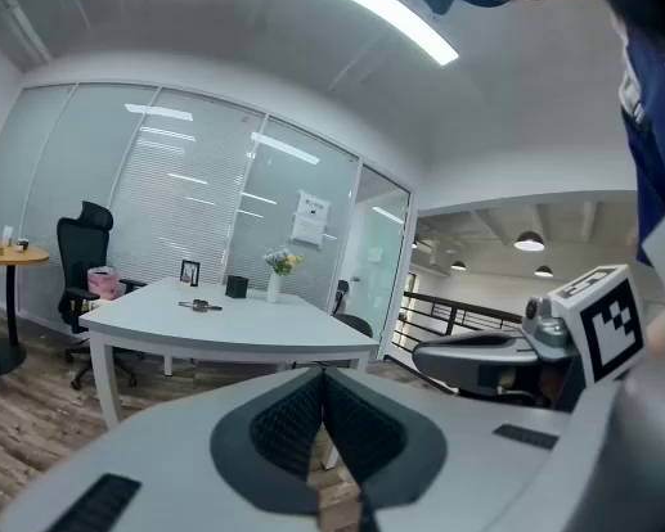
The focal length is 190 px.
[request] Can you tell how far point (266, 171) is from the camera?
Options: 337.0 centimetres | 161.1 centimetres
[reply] 161.1 centimetres
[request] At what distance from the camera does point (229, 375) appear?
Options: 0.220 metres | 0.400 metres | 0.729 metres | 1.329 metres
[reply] 1.329 metres
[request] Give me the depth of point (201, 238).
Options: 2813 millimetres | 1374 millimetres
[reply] 1374 millimetres
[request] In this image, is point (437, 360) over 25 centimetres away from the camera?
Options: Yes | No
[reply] No
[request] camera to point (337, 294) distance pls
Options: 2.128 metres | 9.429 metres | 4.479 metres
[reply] 2.128 metres
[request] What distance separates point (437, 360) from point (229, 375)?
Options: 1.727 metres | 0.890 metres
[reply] 1.727 metres
